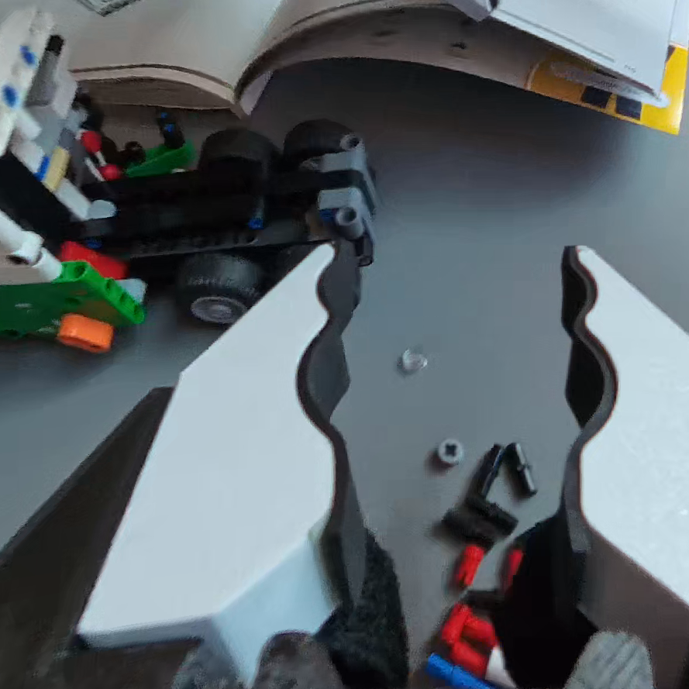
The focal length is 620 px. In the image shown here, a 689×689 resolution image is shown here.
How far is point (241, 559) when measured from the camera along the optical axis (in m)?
0.07

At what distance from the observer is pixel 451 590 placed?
0.581 ft

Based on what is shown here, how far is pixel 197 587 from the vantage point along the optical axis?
2.79 inches

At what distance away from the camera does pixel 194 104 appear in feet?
0.93

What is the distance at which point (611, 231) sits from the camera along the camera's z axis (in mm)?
213

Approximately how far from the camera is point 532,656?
0.16 meters
